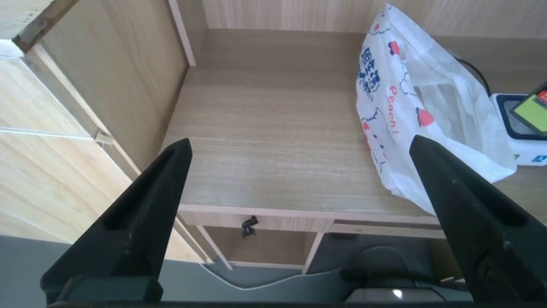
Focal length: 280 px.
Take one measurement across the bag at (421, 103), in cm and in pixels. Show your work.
Actual size ≈ 20.0 cm
Opposite edges: (365, 132), (472, 77)
Size in pixels = sqrt((472 - 365)^2 + (132 - 77)^2) = 120 px
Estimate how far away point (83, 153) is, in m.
0.381
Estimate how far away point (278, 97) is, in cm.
51.7
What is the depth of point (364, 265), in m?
0.968
